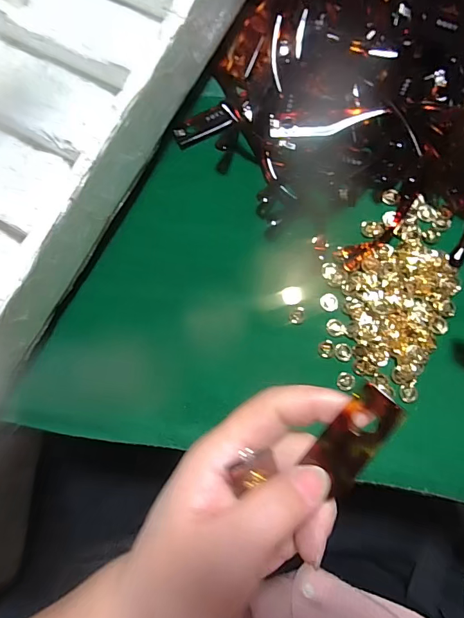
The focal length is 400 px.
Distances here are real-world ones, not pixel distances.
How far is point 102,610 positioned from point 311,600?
0.169 meters

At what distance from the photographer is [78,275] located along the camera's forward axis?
0.981ft

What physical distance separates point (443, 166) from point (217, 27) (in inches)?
7.74

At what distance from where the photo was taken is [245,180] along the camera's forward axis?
0.308 metres

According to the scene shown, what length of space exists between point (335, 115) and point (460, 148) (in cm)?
9.2

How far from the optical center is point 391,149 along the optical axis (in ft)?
0.954

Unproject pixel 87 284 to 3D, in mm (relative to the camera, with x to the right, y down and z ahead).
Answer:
(-112, -19, 308)

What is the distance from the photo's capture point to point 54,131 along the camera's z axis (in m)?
0.293

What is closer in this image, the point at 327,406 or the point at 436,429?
the point at 327,406

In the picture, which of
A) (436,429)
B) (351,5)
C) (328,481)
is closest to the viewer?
(328,481)

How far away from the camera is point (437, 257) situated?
0.279 meters

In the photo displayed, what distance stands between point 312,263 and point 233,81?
163 mm

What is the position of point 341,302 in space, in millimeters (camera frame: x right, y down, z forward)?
(79, -5, 284)

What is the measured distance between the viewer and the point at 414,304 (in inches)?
10.88

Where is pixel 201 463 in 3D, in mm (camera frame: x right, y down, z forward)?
(-13, 65, 167)

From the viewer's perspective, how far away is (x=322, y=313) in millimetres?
286

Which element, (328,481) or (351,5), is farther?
(351,5)

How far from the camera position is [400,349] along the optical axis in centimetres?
27.1

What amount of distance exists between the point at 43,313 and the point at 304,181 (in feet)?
0.702

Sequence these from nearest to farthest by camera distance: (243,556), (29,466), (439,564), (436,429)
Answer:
(243,556), (436,429), (439,564), (29,466)

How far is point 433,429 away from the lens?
26.7 centimetres

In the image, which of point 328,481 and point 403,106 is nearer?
point 328,481

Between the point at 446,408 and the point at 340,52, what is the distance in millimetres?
269
